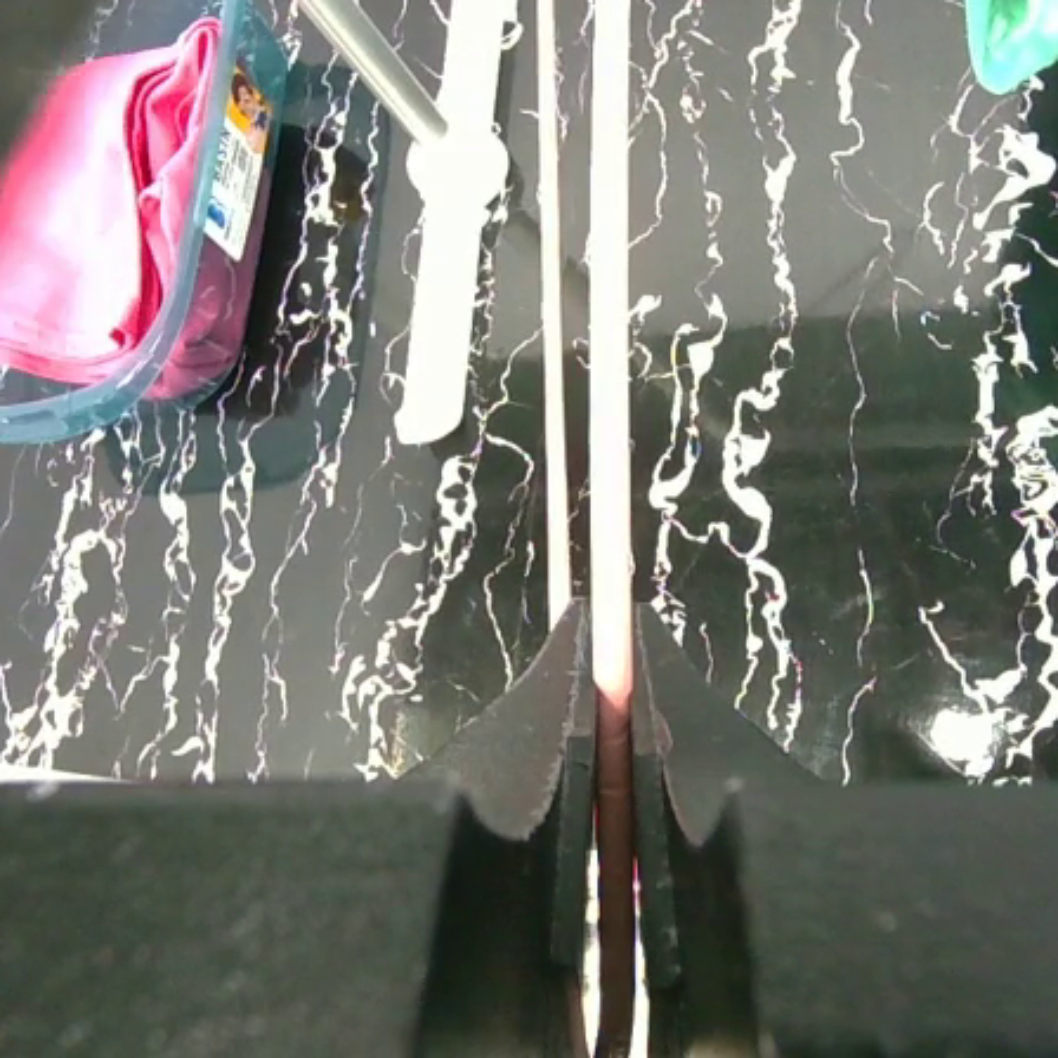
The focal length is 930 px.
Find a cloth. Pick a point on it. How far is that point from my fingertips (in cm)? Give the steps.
Where the fingertips would meet: at (612, 621), depth ~ 14.9 cm
Cloth: at (64, 272), depth ~ 64.2 cm
Forward = object depth - fingertip depth = 64.2 - 14.9 = 49.3 cm
Right of the fingertips ~ -39.0 cm
Down from the fingertips ~ -18.0 cm
Straight-line distance = sqrt(forward**2 + right**2 + down**2) = sqrt(49.3**2 + (-39.0)**2 + (-18.0)**2) = 65.4 cm
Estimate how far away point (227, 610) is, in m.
0.572
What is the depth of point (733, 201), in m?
0.517
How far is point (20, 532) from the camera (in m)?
0.660
